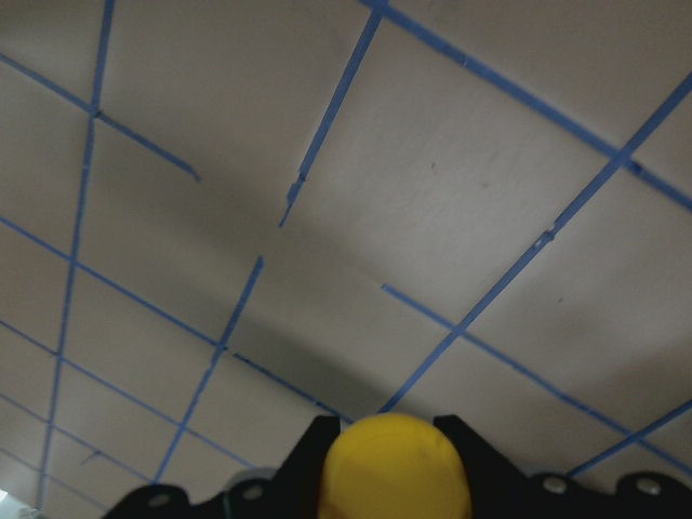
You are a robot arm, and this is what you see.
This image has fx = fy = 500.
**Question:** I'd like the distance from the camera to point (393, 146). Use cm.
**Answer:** Looks like 48.1cm.

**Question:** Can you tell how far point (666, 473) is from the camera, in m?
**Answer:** 0.609m, roughly.

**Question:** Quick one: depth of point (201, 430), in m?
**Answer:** That's 0.854m.

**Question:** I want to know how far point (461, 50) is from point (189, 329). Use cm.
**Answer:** Somewhere around 51.4cm.

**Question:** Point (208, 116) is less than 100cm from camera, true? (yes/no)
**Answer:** yes

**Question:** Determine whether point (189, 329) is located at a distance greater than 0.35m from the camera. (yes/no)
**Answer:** yes

